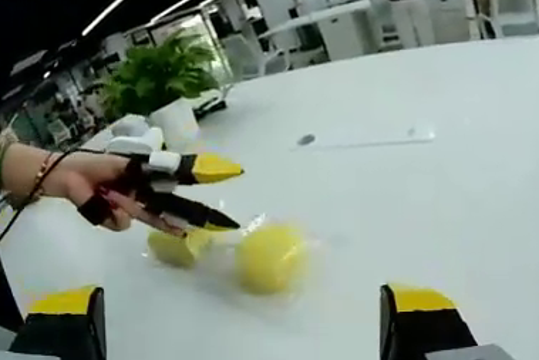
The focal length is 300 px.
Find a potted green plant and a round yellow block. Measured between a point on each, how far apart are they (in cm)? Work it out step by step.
Potted green plant: pixel (152, 81), depth ≈ 77.6 cm
Round yellow block: pixel (273, 249), depth ≈ 31.5 cm
Difference in the image plane ≈ 41.4 cm
Depth difference = 77.6 − 31.5 = 46.1 cm
Total distance = √(difference in the image plane² + depth difference²) = √(41.4² + 46.1²) = 62.0 cm
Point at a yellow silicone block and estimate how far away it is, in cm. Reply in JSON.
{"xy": [172, 249], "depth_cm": 41.4}
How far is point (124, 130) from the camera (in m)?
0.371
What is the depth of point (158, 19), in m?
5.548
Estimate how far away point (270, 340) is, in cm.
25.4
